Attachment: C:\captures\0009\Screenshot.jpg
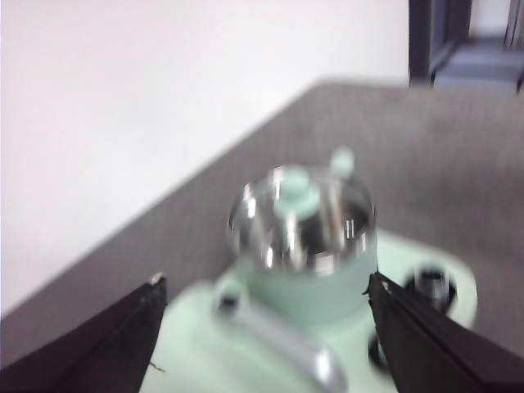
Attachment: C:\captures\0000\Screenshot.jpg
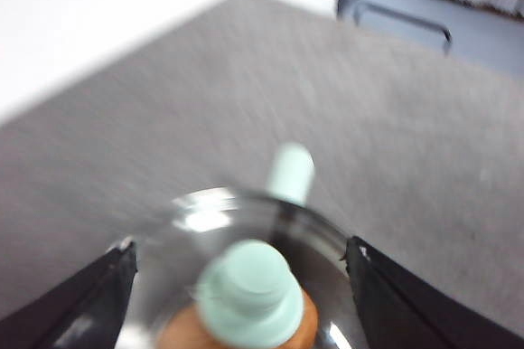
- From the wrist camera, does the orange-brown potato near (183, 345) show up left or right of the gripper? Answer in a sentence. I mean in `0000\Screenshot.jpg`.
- I'd say left.
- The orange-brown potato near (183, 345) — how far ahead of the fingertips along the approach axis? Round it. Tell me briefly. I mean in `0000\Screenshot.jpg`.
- Around 6 cm to go.
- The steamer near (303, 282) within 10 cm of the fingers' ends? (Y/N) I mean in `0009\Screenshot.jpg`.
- N
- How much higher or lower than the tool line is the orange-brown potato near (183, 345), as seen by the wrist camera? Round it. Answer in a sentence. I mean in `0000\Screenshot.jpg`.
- I'd say 9 cm down.
